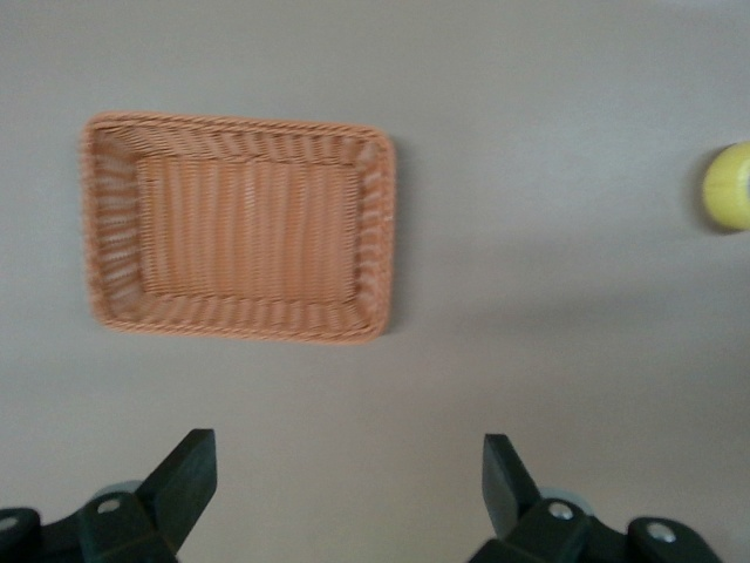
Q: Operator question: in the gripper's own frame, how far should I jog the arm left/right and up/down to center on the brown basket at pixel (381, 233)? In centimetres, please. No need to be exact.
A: 1 centimetre to the right; 9 centimetres up
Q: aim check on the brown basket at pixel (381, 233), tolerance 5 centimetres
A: No
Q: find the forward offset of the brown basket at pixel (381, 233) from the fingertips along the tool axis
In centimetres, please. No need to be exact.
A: Approx. 36 centimetres
